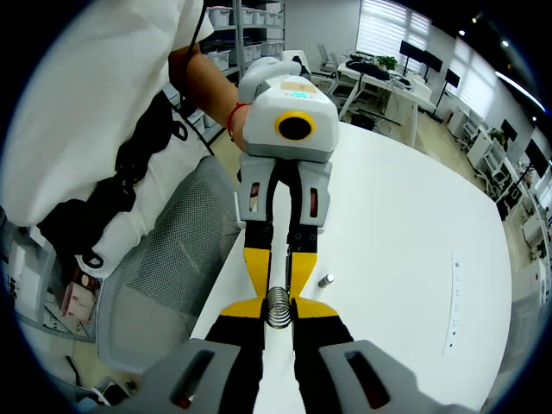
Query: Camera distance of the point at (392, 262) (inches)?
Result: 13.4 inches.
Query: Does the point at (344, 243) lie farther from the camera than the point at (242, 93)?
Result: Yes.
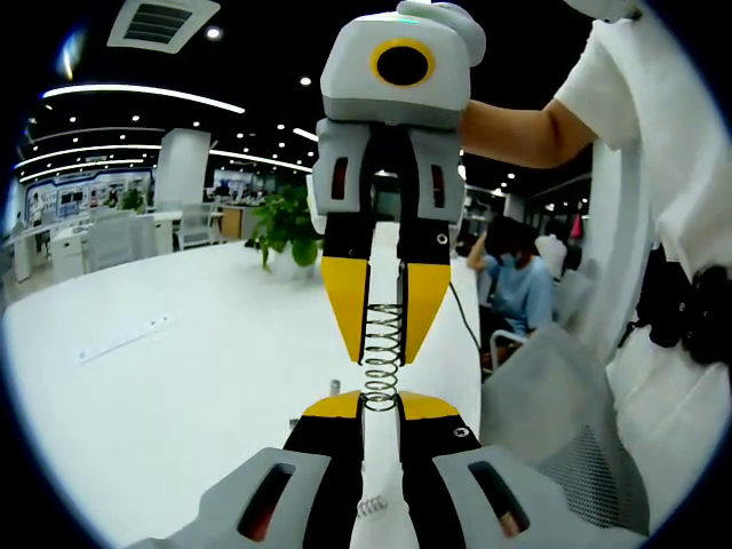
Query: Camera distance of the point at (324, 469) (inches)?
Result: 1.9 inches.
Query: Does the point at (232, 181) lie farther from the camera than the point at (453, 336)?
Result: Yes.
